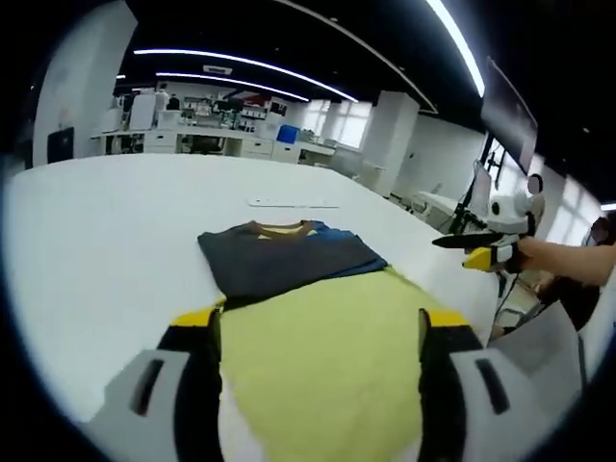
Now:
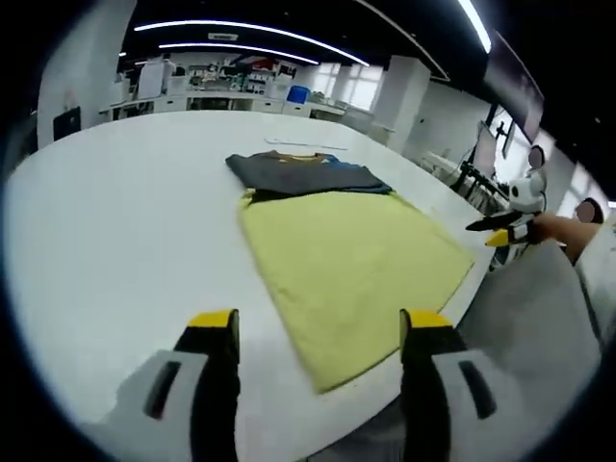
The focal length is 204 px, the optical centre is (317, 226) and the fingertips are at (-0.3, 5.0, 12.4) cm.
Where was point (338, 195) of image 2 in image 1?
[325, 285]
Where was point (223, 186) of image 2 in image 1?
[193, 274]
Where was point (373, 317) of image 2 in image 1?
[364, 441]
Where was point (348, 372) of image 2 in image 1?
out of view
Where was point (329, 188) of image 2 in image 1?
[315, 278]
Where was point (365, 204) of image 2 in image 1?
[356, 292]
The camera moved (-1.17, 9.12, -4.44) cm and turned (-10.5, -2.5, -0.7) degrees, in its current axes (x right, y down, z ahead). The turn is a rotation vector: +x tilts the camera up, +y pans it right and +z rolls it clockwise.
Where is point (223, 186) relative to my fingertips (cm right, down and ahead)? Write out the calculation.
Same point in image 1: (193, 274)
Lens distortion: too large to triangulate
Estimated depth ≈ 29.2 cm
Right of the camera ≈ -14.7 cm
Down from the camera ≈ -6.3 cm
Offset = (right, down, depth) − fingertips = (-14.7, -6.3, 29.2) − (-0.3, 5.0, 12.4) = (-14.4, -11.3, 16.8) cm
Would closing now pinch that exact spot? no
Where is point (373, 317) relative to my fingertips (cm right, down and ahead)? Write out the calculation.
Same point in image 1: (364, 441)
Lens distortion: too large to triangulate
Estimated depth ≈ 17.9 cm
Right of the camera ≈ 5.5 cm
Down from the camera ≈ 8.8 cm
Offset = (right, down, depth) − fingertips = (5.5, 8.8, 17.9) − (-0.3, 5.0, 12.4) = (5.8, 3.8, 5.5) cm
Would closing now pinch that exact spot? no
